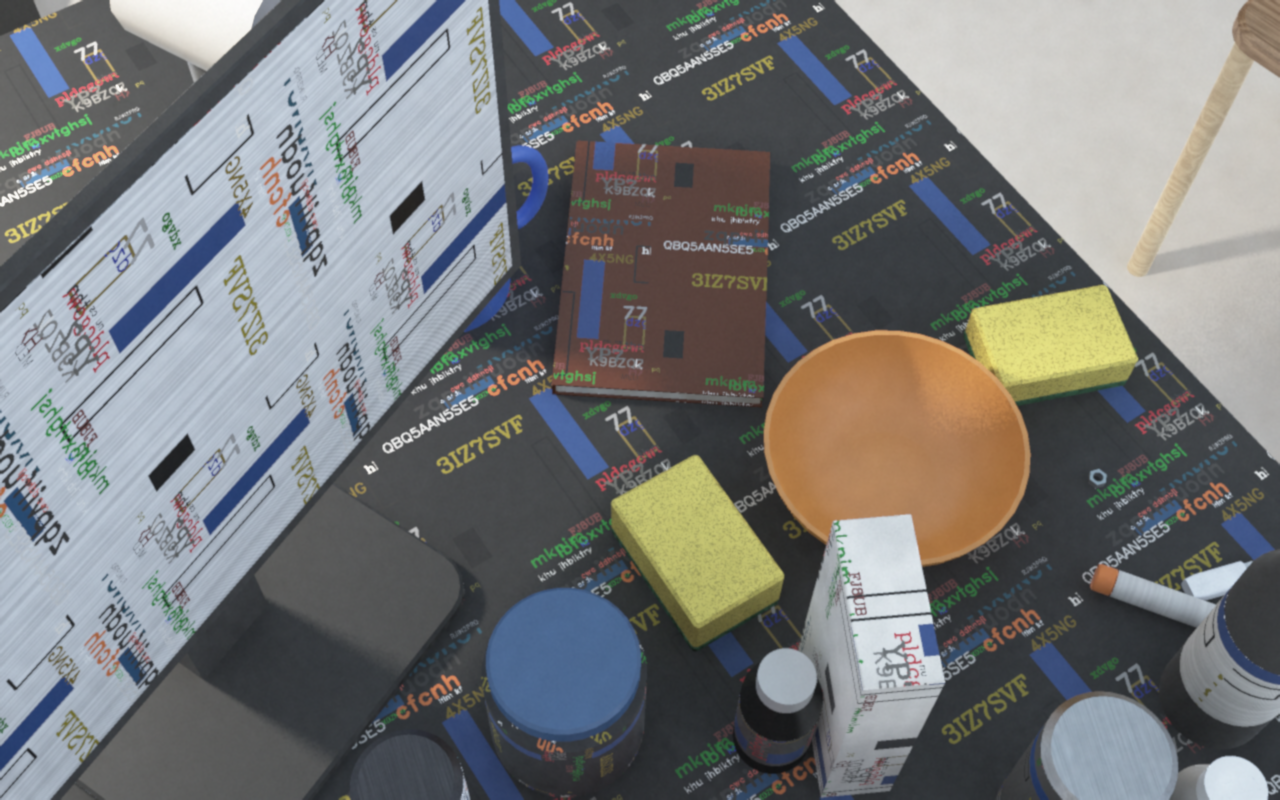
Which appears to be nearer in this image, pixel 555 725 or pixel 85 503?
pixel 85 503

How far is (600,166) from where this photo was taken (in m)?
1.100

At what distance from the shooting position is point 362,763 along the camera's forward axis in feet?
2.531

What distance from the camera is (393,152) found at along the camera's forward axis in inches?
30.53

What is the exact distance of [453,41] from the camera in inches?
30.35

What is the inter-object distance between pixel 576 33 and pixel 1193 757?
2.082 feet

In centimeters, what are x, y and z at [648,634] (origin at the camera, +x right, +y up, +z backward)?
(0.5, -13.5, -94.8)

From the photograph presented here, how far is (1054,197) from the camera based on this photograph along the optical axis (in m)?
2.219

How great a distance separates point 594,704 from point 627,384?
256mm

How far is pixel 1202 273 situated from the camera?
2162 mm

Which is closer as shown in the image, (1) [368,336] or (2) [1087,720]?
(2) [1087,720]

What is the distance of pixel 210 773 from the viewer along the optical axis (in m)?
0.894

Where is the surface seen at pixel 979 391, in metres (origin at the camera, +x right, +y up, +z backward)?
(0.205, 0.005, -0.992)

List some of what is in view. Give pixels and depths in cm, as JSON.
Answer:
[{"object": "marker", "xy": [1150, 595], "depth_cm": 94.9}, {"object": "book", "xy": [665, 275], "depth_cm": 105.7}]

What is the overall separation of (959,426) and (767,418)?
12.6cm

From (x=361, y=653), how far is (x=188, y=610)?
12.4 cm

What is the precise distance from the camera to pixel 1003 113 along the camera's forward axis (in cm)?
229.0

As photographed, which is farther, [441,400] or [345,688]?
[441,400]
